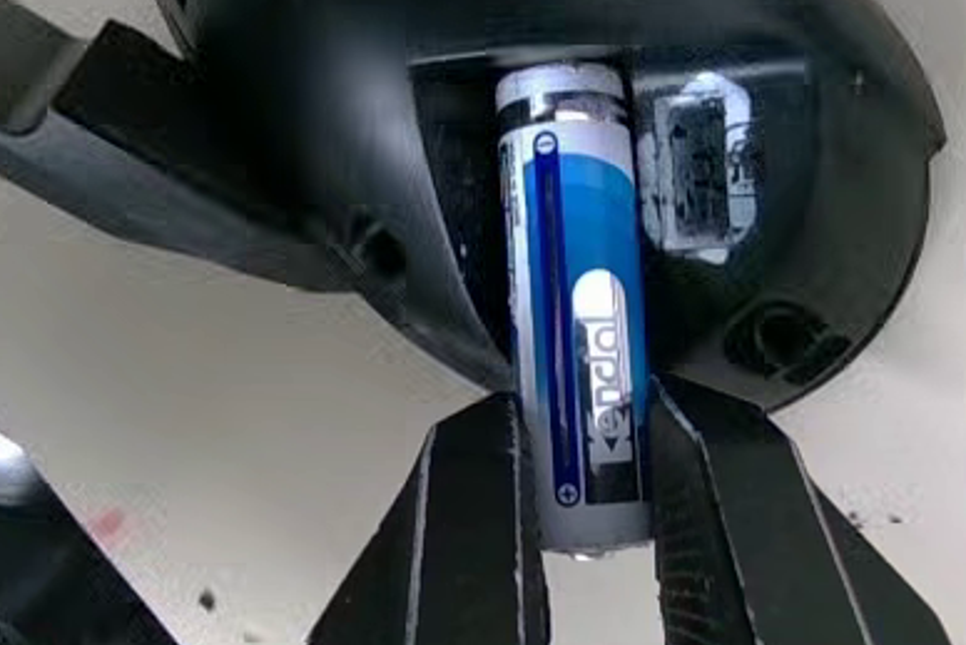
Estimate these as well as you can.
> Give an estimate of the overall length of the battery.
4.8 centimeters.
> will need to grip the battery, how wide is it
1.3 centimeters, roughly.
